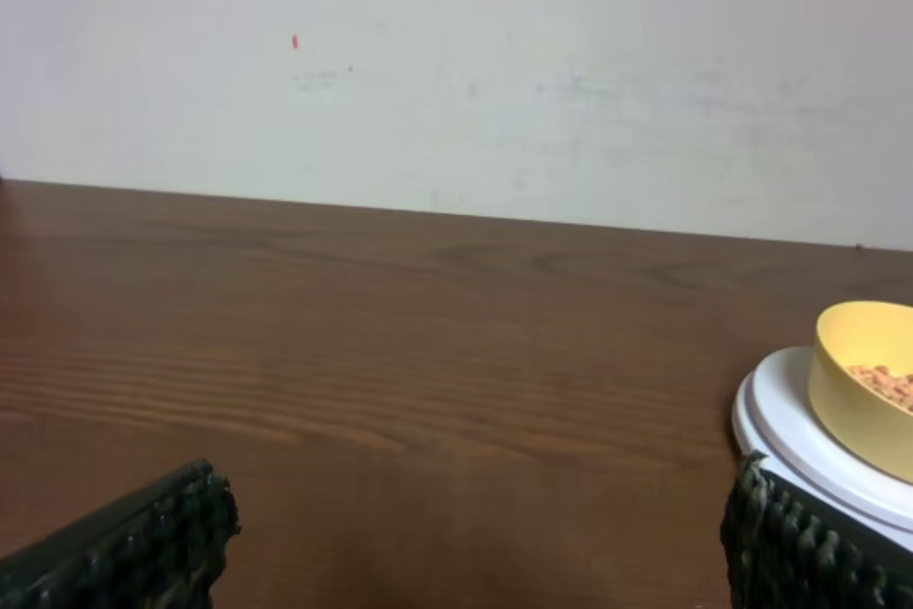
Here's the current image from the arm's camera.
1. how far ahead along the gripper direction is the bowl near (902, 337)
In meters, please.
0.216 meters or so.
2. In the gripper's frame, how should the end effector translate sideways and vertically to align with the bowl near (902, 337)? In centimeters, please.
Go 25.3 centimeters to the right and 9.0 centimeters down.
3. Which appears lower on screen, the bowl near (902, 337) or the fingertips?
In the image, the fingertips appear lower than the bowl near (902, 337).
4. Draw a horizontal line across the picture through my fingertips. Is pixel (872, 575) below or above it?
Pixel (872, 575) appears below the fingertips in the picture.
